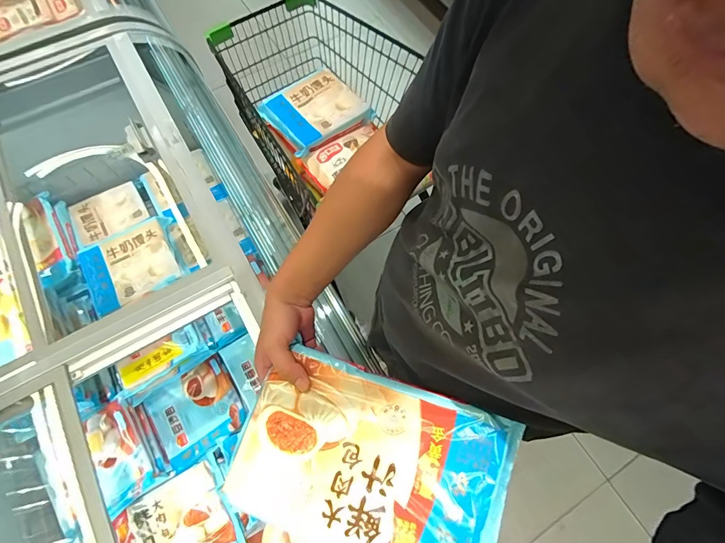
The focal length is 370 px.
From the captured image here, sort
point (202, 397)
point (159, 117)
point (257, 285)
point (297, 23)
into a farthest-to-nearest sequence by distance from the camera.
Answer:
1. point (297, 23)
2. point (257, 285)
3. point (202, 397)
4. point (159, 117)

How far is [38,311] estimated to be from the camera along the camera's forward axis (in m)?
0.899

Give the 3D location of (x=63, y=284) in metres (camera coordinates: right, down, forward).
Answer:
(-0.787, 0.034, 0.980)

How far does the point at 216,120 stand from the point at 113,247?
1.785ft

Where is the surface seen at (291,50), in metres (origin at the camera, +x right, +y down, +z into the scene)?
(-0.241, -0.757, 1.272)

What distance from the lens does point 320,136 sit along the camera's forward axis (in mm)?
1028

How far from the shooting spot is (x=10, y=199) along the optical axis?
41.03 inches

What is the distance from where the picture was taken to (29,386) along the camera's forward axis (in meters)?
0.598

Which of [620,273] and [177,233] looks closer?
[620,273]

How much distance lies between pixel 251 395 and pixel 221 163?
0.855 metres

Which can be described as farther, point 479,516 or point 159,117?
point 159,117

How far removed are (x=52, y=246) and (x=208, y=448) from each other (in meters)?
0.708

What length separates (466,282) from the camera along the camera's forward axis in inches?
12.15

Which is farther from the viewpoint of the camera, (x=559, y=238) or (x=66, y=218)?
(x=66, y=218)

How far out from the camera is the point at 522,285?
252 millimetres

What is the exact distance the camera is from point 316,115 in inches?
41.80

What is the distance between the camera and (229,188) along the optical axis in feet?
4.520

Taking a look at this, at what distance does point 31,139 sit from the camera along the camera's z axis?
0.965 meters

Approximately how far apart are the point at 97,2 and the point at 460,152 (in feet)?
3.872

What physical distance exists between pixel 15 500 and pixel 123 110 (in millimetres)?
1002

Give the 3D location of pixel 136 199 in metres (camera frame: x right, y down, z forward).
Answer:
(-0.711, -0.226, 1.176)

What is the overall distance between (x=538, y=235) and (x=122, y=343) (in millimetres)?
674

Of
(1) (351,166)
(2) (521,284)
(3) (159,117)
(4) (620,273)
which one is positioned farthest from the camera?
(3) (159,117)
